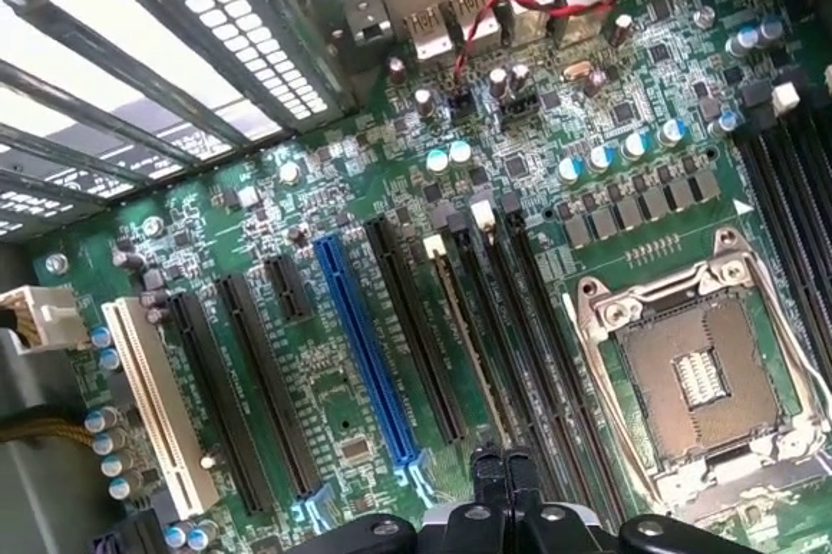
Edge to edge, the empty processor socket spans 4.7 centimeters.
